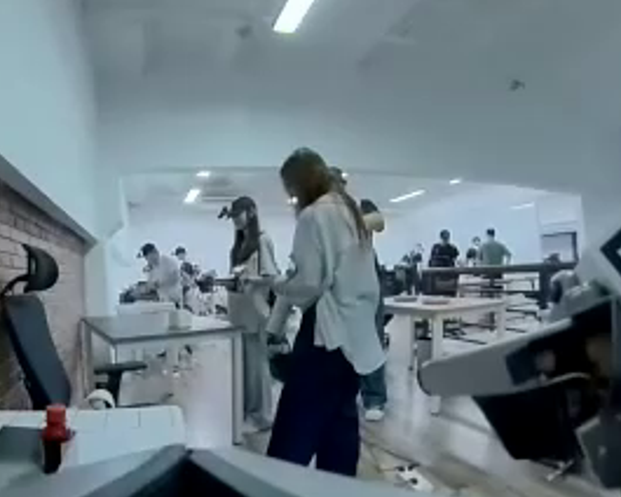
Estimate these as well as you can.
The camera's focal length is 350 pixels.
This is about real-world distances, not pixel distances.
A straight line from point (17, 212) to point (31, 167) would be 30.0 centimetres long.
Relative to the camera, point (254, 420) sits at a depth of 219.0 centimetres.
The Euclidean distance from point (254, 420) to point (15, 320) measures 175.8 centimetres.
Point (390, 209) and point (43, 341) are 473.9 centimetres apart.
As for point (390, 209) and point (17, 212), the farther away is point (390, 209).
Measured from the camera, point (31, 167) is 101.3 centimetres away.
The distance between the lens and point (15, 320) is 79.9 centimetres.
